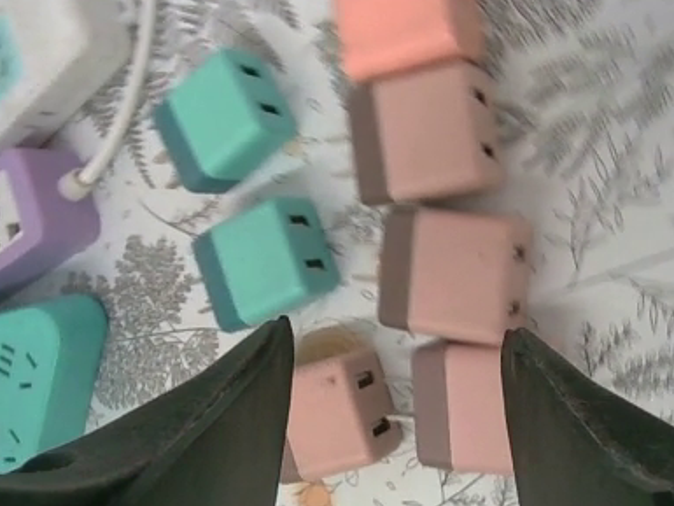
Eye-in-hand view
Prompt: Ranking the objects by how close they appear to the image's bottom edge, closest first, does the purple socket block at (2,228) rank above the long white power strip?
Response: yes

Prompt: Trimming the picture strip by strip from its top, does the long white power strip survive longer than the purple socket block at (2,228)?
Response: no

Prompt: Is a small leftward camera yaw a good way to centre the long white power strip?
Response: yes

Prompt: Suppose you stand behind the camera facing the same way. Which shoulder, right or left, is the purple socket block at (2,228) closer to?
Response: left

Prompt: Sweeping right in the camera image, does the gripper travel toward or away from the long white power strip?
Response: away from

